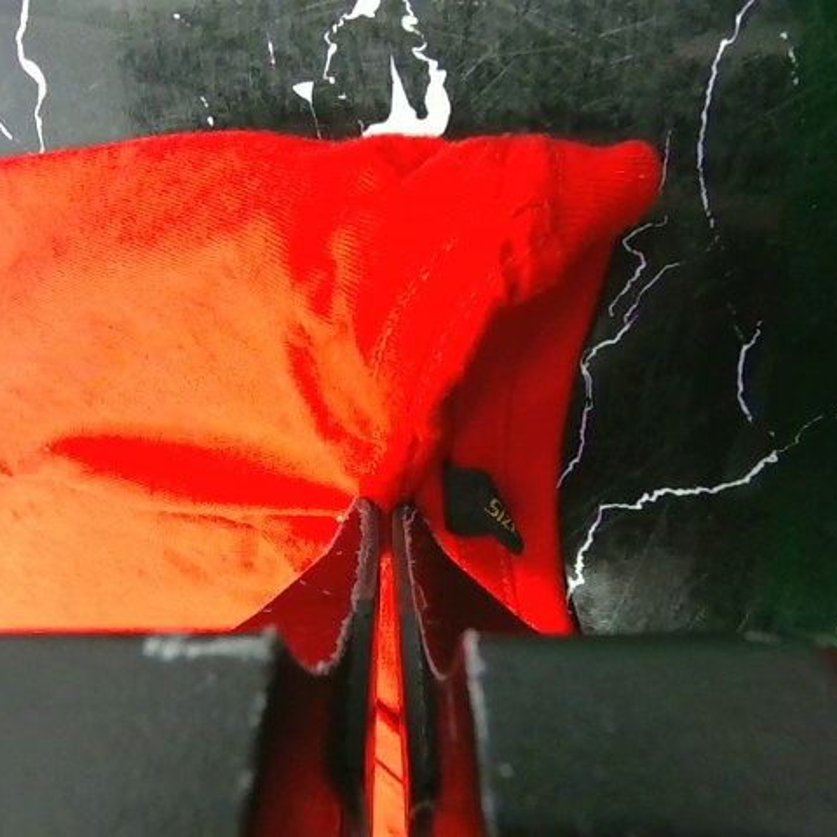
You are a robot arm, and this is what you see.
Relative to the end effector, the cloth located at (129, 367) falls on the left.
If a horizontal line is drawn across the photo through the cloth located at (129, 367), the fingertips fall below it.
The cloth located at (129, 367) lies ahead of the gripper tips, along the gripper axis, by 29 mm.
